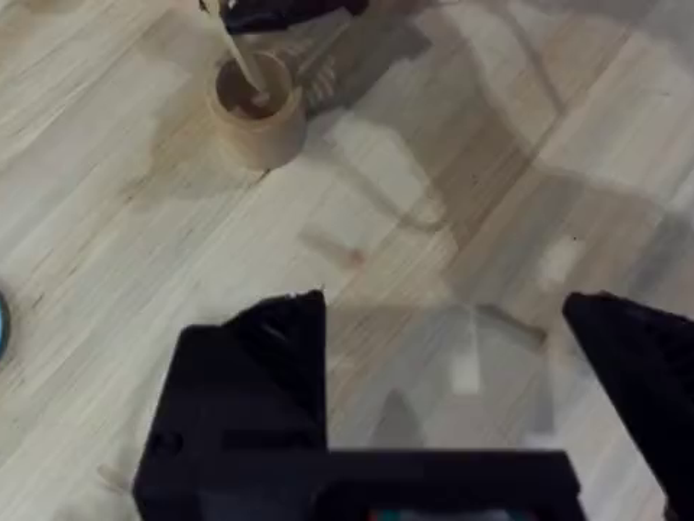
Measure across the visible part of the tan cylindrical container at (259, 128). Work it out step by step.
Real size: about 5.3 cm
Edge pixels: (215, 126), (302, 97)
Size in the image = sqrt((302 - 215)^2 + (126 - 97)^2) = 92 px
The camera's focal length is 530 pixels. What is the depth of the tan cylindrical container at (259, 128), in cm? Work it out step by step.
Depth = focal length * real size / size in the image = 530 * 5.3 / 92 = 30.5 cm
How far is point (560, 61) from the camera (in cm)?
38.2
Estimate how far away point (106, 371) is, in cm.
32.9
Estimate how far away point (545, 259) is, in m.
0.350
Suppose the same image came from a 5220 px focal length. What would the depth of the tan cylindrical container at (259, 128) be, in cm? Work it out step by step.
Depth = focal length * real size / size in the image = 5220 * 5.3 / 92 = 300.7 cm
